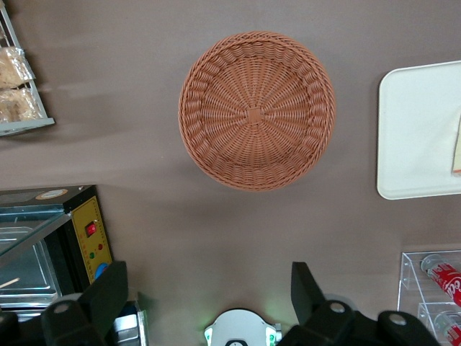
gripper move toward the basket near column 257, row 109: right: 6 centimetres, then up: 12 centimetres, then forward: 42 centimetres
